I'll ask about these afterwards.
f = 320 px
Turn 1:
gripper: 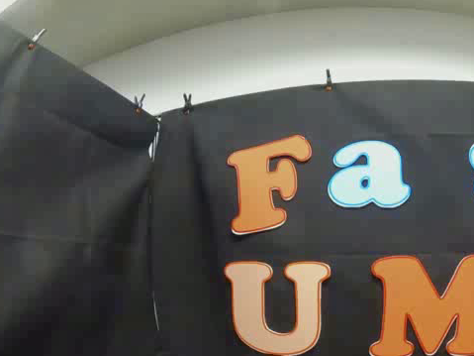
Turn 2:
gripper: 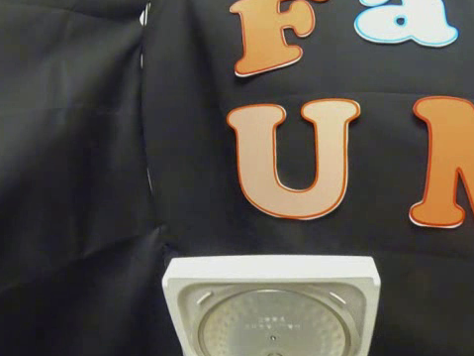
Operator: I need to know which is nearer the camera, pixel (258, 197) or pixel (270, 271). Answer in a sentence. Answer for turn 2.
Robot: Pixel (270, 271) is in front.
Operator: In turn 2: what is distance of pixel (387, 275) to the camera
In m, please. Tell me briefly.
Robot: Approximately 0.600 m.
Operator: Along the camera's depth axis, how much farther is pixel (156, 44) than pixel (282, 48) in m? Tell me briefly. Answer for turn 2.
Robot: 0.169 m more distance.
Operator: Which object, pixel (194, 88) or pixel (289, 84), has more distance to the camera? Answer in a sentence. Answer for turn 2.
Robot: Pixel (194, 88) sits farther back.
